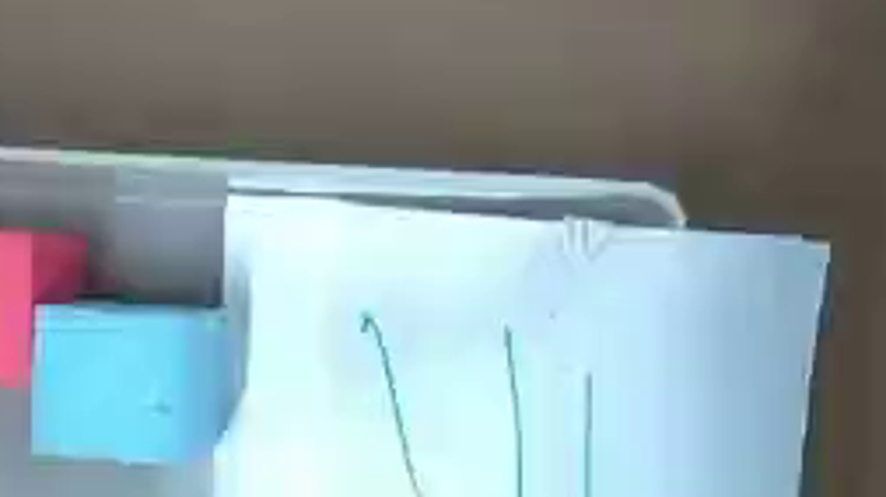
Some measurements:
Operator: Can you tell whether the blue block is broader than 4 cm?
Robot: yes
Operator: Roughly how far is the paper at (513, 449) from the blue block at (131, 379) in the actual scene?
Robot: Close to 16.3 cm.
Operator: Checking: how far is the blue block from my camera right now?
Robot: Estimated at 53.8 cm.
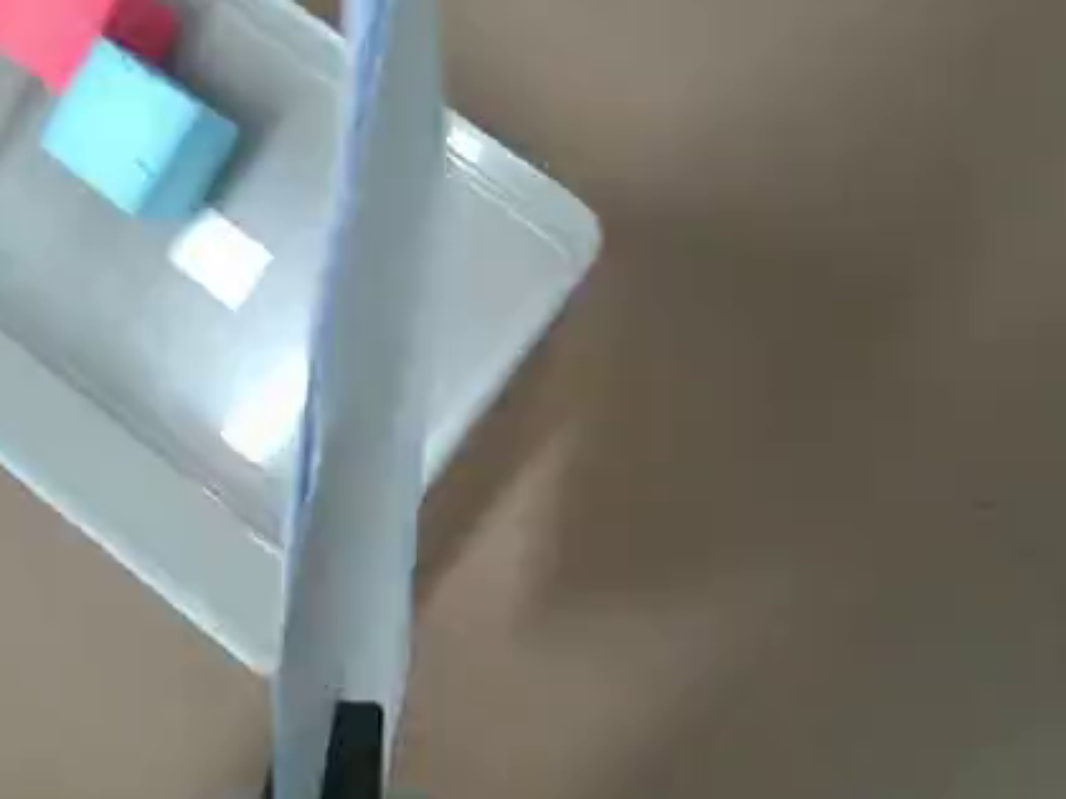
Operator: Roughly how far is the paper at (361, 465) from the blue block at (123, 128) in the actual scene?
Robot: Close to 36.4 cm.
Operator: Checking: how far is the blue block at (123, 128) from my camera right now?
Robot: Estimated at 46.2 cm.
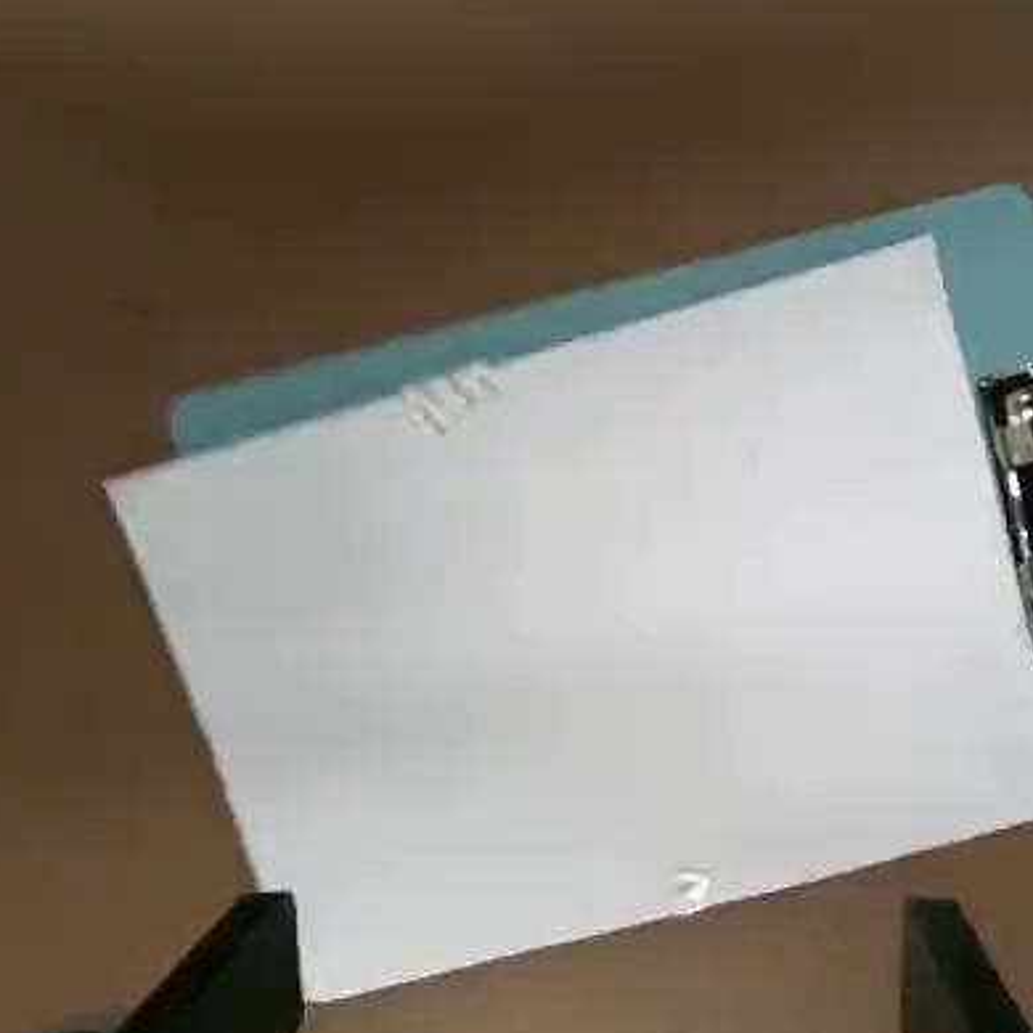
Operator: Roughly how far is the clipboard at (983, 231) from the paper at (623, 629) in the actual scene?
Robot: Close to 18.5 cm.
Operator: Checking: how far is the paper from my camera right now?
Robot: Estimated at 36.9 cm.
